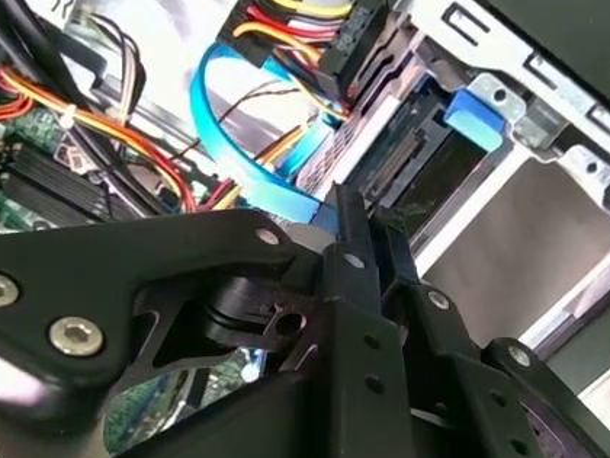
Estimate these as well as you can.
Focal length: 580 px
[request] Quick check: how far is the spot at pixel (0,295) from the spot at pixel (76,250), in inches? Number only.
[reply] 0.6
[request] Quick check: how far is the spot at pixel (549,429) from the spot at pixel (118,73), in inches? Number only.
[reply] 11.3
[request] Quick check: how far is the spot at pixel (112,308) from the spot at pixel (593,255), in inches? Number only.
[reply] 6.2
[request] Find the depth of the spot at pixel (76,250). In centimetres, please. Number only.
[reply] 8.5
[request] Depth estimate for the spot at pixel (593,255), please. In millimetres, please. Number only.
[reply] 181
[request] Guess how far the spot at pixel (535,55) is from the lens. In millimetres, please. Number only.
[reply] 143
